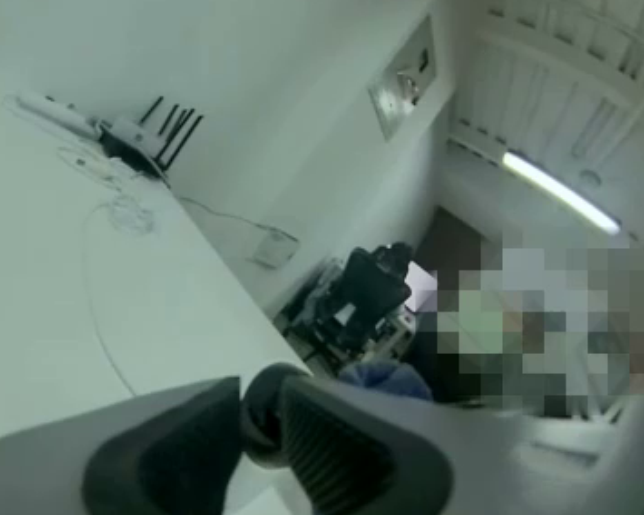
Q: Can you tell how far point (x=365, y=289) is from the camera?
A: 1.95 meters
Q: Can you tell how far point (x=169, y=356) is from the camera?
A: 0.23 meters
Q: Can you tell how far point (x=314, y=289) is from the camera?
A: 2.26 meters
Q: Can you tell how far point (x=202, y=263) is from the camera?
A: 0.46 meters
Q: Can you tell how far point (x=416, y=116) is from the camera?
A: 1.67 meters
